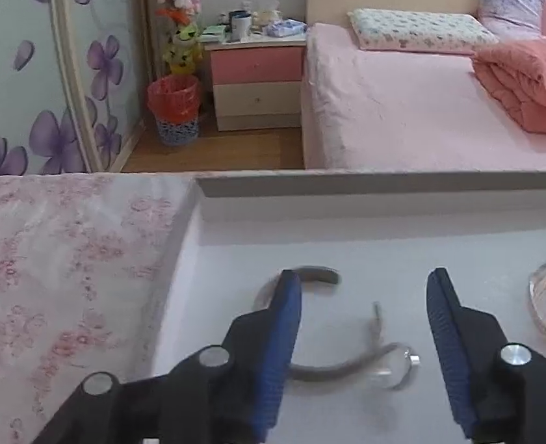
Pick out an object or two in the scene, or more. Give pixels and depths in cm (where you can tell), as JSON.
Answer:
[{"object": "silver open bangle", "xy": [324, 371]}, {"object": "nightstand", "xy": [256, 78], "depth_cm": 178.3}, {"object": "shallow grey-white tray", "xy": [405, 186], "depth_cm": 24.4}, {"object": "pink bed", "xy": [431, 111], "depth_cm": 107.5}]

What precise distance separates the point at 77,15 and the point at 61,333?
4.791ft

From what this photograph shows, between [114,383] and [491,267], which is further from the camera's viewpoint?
[491,267]

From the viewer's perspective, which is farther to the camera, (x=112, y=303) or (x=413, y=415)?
(x=112, y=303)

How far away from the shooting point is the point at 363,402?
16.1cm

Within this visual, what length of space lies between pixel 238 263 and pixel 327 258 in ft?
0.170

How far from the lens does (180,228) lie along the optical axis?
0.722 feet

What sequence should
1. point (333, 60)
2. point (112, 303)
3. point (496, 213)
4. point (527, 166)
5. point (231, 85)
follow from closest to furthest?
point (112, 303), point (496, 213), point (527, 166), point (333, 60), point (231, 85)

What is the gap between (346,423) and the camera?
0.507ft

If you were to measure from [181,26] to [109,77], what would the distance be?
0.462 metres

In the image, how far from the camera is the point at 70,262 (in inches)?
9.63

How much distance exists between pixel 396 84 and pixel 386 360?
123.0 centimetres

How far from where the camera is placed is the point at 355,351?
0.183 meters

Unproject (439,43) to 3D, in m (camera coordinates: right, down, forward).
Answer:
(0.683, -0.759, 1.462)

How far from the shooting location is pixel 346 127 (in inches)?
40.30

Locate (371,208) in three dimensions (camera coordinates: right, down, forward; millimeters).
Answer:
(62, -8, 249)

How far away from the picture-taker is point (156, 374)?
161 mm

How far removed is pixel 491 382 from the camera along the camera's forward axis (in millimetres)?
68
